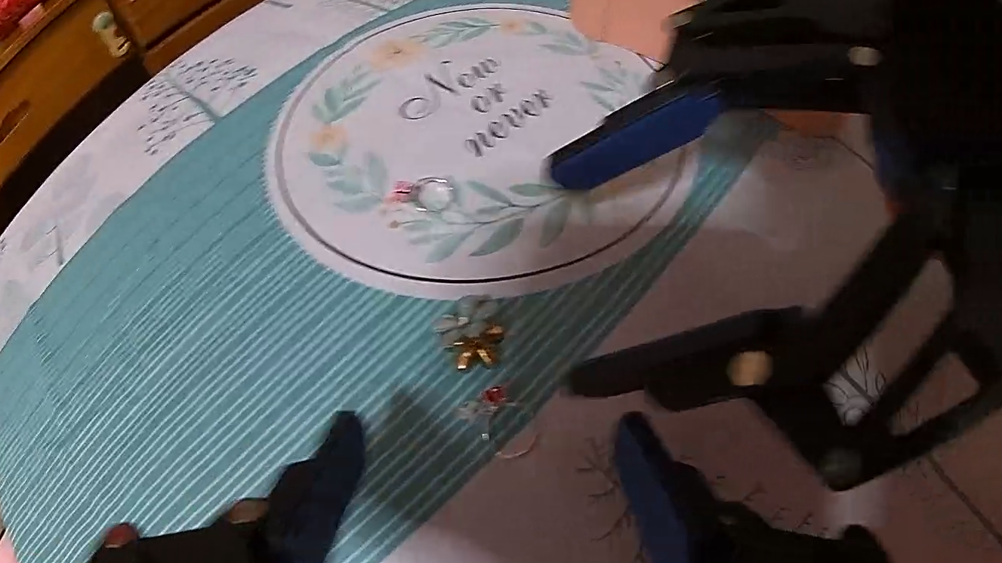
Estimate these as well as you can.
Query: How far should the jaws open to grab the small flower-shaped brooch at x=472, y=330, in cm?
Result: 2.0
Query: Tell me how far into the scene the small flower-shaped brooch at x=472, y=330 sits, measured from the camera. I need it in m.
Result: 0.151
